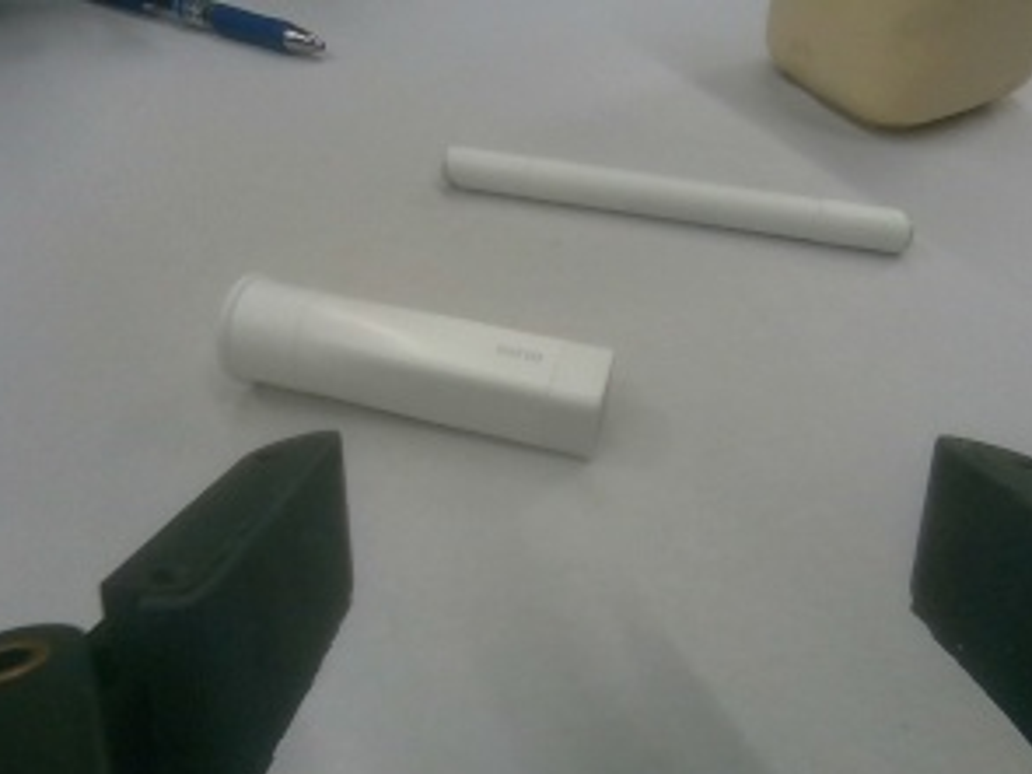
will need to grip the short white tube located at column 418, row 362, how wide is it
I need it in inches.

0.9

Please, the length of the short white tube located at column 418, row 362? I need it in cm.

8.9

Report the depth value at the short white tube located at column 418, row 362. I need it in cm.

17.0

